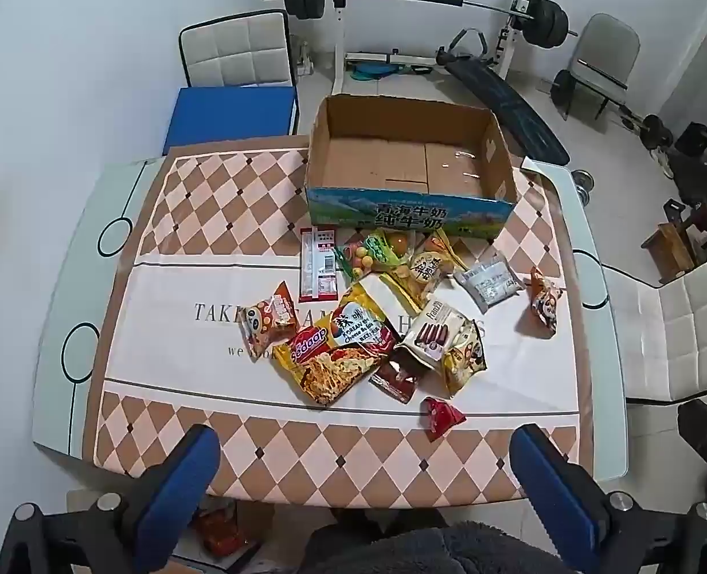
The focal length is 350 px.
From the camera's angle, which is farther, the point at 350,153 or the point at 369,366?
the point at 350,153

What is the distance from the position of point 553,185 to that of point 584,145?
1634 mm

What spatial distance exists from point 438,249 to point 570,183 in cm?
41.4

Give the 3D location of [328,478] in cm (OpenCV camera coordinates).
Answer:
(-3.7, 26.1, 43.4)

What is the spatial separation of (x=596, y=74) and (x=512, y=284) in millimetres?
2047

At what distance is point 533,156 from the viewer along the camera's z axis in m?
1.51

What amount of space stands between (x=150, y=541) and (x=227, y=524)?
105.4 centimetres

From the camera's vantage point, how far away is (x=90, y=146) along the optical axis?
0.64 metres

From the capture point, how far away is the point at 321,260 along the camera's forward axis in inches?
22.20

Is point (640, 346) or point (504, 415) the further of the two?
point (640, 346)

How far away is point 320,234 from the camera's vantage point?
0.58 m

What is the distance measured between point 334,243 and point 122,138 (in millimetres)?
726

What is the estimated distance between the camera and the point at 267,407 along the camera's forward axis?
0.48 metres

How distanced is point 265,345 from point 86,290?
0.42m

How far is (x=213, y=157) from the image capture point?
2.228ft

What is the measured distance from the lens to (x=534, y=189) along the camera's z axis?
0.65 m

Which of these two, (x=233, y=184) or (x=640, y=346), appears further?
(x=640, y=346)

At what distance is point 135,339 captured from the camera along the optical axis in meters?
0.52

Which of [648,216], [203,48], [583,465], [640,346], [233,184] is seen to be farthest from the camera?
[648,216]

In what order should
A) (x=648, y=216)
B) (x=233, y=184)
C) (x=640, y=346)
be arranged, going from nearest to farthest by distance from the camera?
(x=233, y=184)
(x=640, y=346)
(x=648, y=216)

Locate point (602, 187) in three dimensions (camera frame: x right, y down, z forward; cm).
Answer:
(140.4, -61.0, 159.0)

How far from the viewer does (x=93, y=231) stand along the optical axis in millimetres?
623

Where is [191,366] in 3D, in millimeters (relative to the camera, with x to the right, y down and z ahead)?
(-254, 119, 501)
